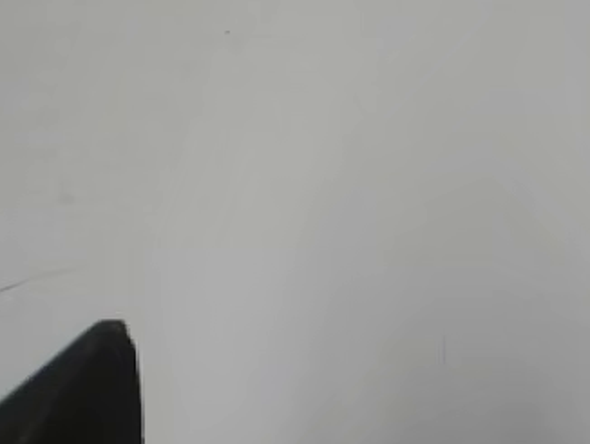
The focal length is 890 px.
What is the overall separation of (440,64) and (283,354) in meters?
0.18

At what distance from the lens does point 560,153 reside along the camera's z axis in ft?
1.34

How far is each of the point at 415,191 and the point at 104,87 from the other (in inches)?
6.37

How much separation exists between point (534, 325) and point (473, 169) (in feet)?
0.27

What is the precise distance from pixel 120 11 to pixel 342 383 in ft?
0.78

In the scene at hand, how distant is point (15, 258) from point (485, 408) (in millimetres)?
206

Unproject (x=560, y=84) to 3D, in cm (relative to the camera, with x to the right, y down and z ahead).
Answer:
(13.2, -6.9, 43.2)

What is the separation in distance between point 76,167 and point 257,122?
8.5 centimetres

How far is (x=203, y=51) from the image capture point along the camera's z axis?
0.46 meters

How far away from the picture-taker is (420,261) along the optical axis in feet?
1.25

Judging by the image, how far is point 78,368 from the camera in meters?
0.10

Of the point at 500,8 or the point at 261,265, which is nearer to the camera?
the point at 261,265

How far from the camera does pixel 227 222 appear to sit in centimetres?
39.6

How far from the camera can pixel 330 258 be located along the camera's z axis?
0.38 meters

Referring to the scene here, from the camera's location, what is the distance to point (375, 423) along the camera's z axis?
341 mm

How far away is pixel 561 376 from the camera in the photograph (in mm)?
347

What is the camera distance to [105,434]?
10.7 cm

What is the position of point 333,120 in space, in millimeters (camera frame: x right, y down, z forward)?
(19, -49, 425)

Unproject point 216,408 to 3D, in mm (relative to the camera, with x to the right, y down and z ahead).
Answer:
(-30, 71, 348)

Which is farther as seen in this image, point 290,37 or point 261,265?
point 290,37
